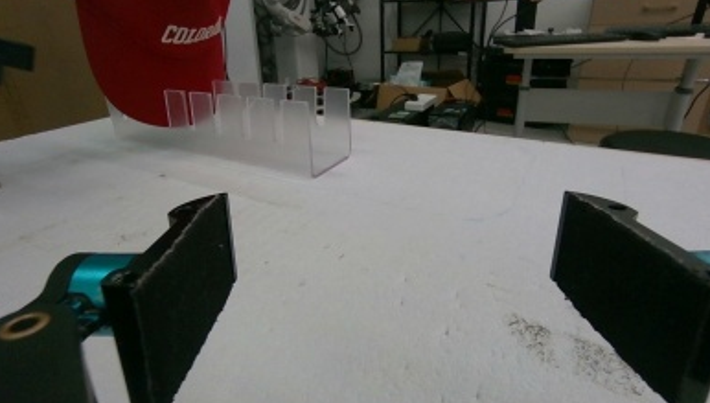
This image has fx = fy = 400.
Quick one: depth of the cap at (148, 41)? Use a full sentence. Answer: The z-distance from the camera to the cap at (148, 41) is 38.8 cm.
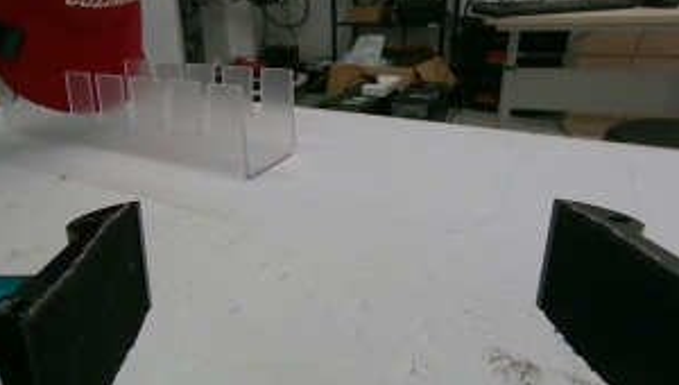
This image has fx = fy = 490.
Quick one: depth of the cap at (55, 14)? Use a full sentence. Answer: The z-distance from the camera to the cap at (55, 14) is 36.3 cm.
